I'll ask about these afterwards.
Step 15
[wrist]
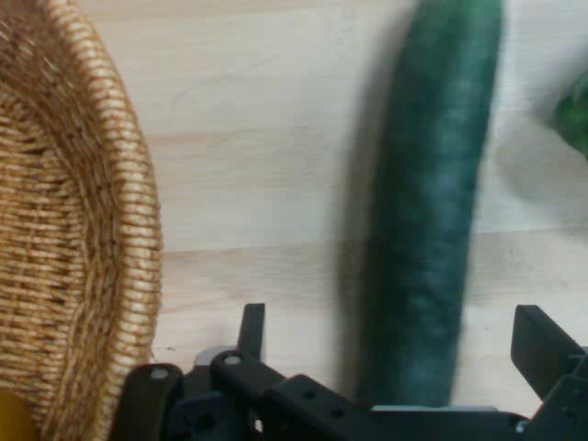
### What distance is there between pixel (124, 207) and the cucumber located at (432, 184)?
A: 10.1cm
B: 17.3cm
A

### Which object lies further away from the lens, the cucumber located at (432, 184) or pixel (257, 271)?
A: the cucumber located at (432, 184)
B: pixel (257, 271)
B

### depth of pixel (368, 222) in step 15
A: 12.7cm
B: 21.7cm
B

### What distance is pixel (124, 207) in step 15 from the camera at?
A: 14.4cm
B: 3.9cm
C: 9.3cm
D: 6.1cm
A

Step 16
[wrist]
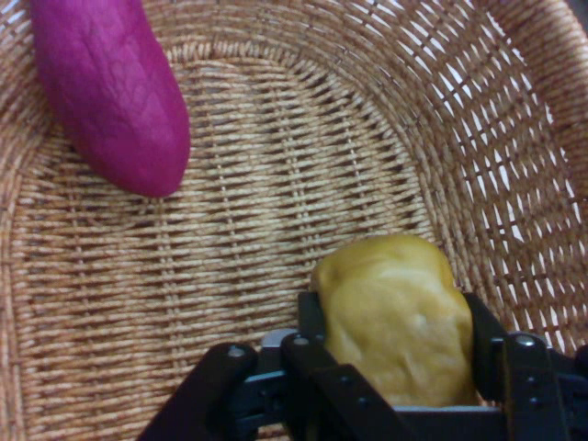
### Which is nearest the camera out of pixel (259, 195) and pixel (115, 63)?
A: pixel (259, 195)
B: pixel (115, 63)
B

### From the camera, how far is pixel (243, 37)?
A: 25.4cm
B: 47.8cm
A

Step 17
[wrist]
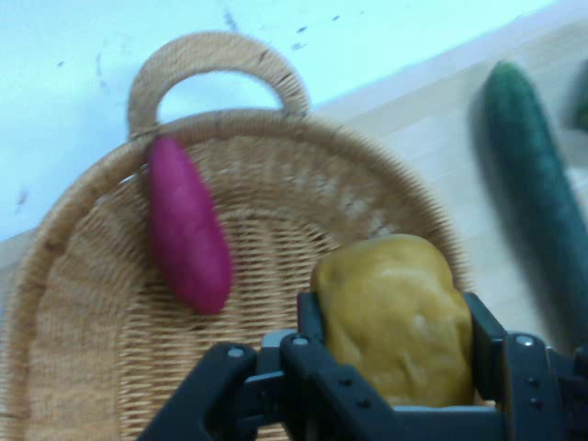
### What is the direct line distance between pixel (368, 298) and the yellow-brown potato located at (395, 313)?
0.9cm

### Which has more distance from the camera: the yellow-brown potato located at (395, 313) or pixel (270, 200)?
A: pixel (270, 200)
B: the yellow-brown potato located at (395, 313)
A

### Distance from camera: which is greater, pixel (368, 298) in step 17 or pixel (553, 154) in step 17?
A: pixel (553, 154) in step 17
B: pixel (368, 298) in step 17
A

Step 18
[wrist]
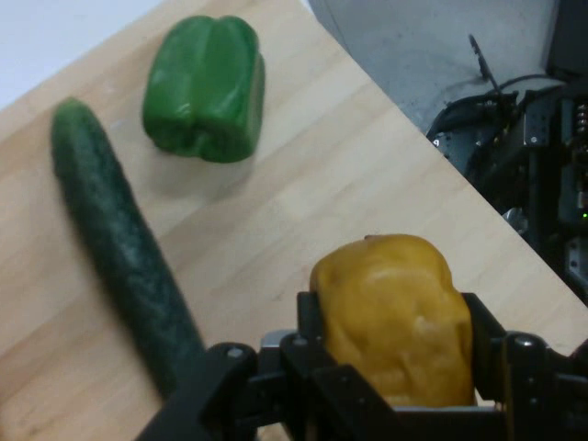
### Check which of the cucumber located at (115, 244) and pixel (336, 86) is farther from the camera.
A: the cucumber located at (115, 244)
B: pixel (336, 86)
B

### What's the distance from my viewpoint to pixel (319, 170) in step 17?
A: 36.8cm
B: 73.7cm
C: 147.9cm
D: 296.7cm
A

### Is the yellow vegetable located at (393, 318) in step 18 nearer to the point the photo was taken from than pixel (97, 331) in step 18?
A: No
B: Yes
B

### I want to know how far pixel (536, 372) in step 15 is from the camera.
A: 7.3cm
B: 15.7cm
B

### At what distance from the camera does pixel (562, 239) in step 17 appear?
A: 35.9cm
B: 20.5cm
A

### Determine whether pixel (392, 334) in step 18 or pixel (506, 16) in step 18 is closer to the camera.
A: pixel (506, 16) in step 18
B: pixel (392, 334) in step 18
B

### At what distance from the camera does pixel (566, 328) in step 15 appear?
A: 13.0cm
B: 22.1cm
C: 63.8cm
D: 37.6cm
B

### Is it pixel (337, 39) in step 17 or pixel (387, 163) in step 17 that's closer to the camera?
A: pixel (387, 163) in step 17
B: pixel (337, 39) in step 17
A

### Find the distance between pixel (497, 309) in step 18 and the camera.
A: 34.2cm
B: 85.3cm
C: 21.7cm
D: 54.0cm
A

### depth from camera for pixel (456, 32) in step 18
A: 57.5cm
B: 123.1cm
B

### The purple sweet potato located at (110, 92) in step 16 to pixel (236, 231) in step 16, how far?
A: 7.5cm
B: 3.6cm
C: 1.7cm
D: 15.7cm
A

